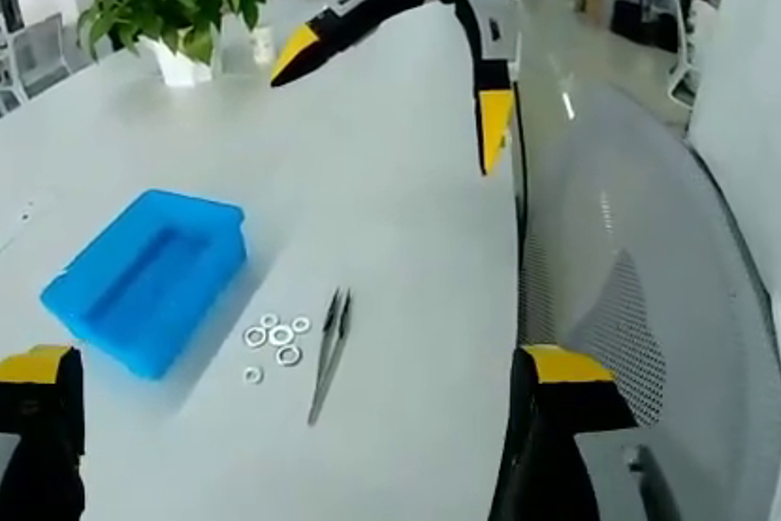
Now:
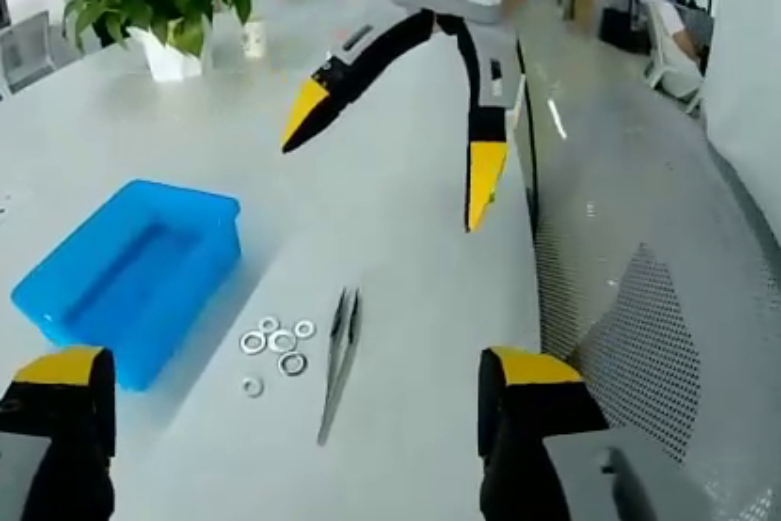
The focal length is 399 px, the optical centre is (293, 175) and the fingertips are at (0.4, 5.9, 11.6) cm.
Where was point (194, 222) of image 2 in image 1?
[204, 229]
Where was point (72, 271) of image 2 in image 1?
[96, 274]
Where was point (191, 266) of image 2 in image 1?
[201, 268]
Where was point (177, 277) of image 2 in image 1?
[189, 278]
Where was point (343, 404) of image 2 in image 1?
[331, 392]
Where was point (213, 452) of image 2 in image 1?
[217, 433]
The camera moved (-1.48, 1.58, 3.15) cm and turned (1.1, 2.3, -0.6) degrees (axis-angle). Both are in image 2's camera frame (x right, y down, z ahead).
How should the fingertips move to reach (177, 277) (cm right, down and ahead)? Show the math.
Same point in image 1: (189, 278)
Lens distortion: too large to triangulate
Estimated depth ≈ 25.1 cm
Right of the camera ≈ -7.7 cm
Down from the camera ≈ 6.8 cm
From the fingertips = (right, down, depth) - fingertips = (-7.7, 6.8, 25.1) - (0.4, 5.9, 11.6) = (-8.1, 0.9, 13.5) cm
Between the fingers? no
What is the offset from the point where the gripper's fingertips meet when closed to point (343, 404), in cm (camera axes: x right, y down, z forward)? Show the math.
Same point in image 1: (331, 392)
Lens distortion: large, but it mostly cancels out here
Without the rotation = (331, 392) rotated by (-1.1, -2.3, 0.6) degrees = (313, 402)
Shift in x = 313 - 343 = -30 px
Pixels from centre = 313 - 293 = 20 px
Depth = (focal length * move right - pixels from centre * move ahead) / shift = (399 * (-1.48) - 20 * 3.15) / (-30) = (-590.52 - 63) / (-30) = -653.52 / (-30) = 21.8 cm
Right of the camera ≈ 3.1 cm
Down from the camera ≈ 14.3 cm
From the fingertips = (right, down, depth) - fingertips = (3.1, 14.3, 21.8) - (0.4, 5.9, 11.6) = (2.7, 8.4, 10.2) cm
Between the fingers? no
